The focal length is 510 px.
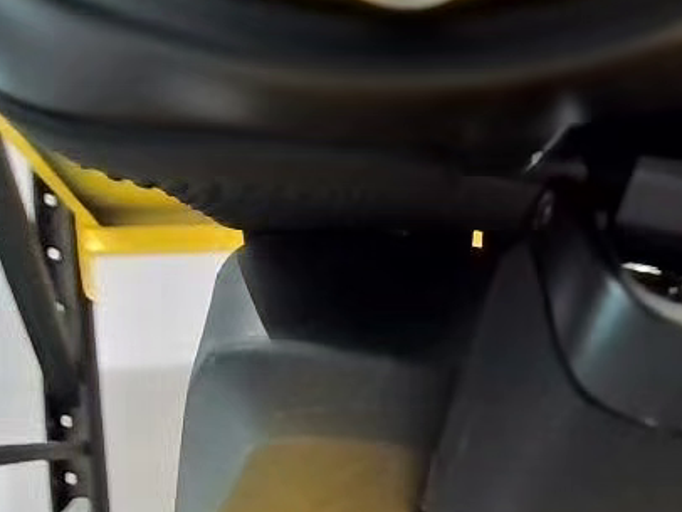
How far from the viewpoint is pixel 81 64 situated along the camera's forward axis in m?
0.057

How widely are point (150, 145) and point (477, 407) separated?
5.2 cm

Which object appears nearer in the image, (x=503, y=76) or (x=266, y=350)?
(x=503, y=76)

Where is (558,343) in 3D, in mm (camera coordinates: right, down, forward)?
(26, 10, 57)

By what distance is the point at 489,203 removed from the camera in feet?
0.216

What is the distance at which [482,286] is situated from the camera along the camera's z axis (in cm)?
8.0

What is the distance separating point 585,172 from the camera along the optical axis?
59 millimetres

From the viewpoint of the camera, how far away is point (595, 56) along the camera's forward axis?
51 millimetres

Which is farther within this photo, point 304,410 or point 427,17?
point 304,410

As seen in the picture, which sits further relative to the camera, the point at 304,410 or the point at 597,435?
the point at 304,410

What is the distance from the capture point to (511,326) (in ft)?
0.206

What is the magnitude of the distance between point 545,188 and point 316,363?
0.130ft

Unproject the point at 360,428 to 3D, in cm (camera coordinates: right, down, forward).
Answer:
(0.3, 2.7, 7.6)

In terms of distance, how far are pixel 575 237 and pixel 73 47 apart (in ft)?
0.181

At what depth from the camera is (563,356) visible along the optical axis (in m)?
0.057

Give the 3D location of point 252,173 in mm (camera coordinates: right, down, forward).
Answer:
(-10, -9, 64)

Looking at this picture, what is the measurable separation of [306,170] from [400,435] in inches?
1.67

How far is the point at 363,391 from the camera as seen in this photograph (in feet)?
0.245

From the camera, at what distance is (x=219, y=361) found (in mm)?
78
